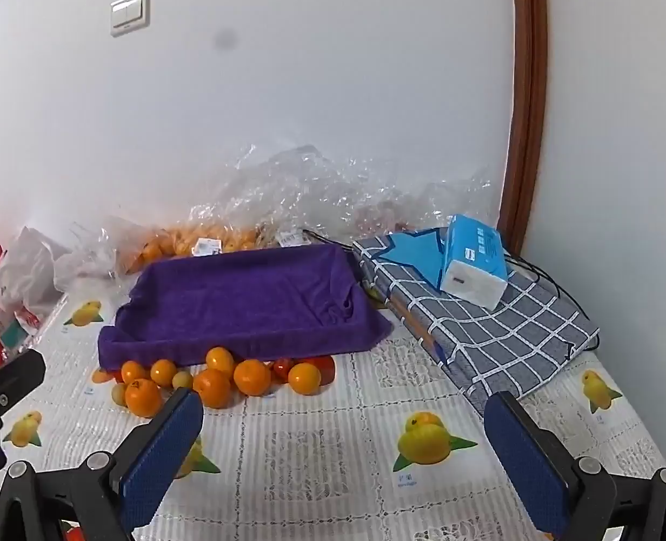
How far from the camera would you say the spot at (474, 313) is (millimeters)?
419 millimeters
How far from the camera would you say the spot at (320, 281) is (millimeters)?
509 millimeters
How far from the camera would you say the spot at (396, 540) is (millimeters)?
197 millimeters
How far from the camera would you say the spot at (344, 351) is (millimeters)?
386 millimeters
How far from the camera would you say the spot at (254, 374) is (millimeters)?
330 millimeters
How far from the camera would you say the spot at (545, 262) is (millimeters)?
623 millimeters
How long would a straight line from the spot at (254, 374) to the spot at (545, 262) be (millimeters)?
635 millimeters
